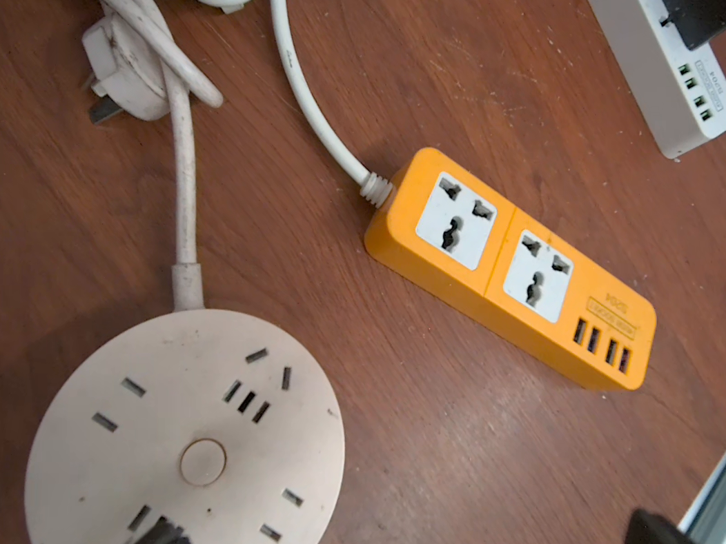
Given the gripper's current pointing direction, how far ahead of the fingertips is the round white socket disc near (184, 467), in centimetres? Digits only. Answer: 4.8
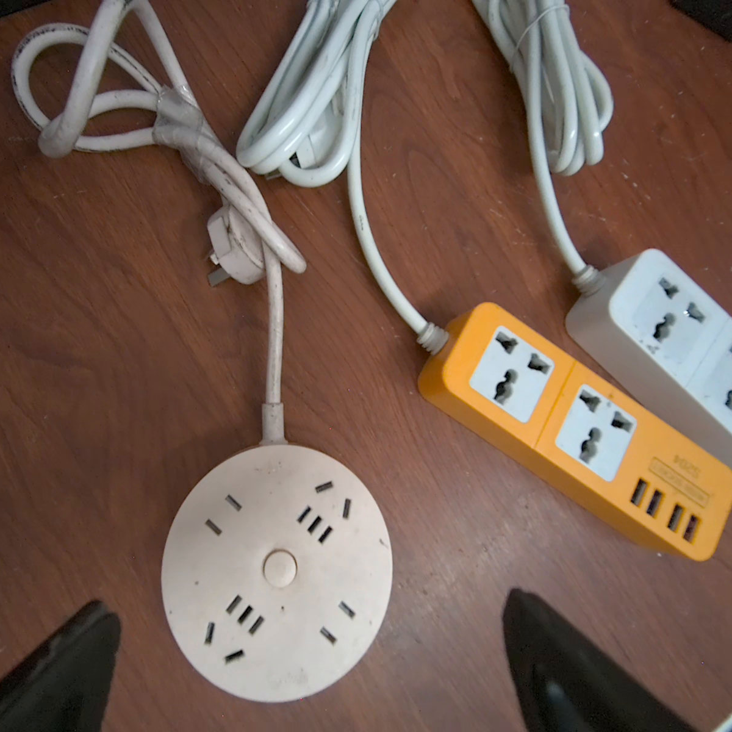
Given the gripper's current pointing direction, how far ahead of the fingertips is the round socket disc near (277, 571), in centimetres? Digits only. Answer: 6.0
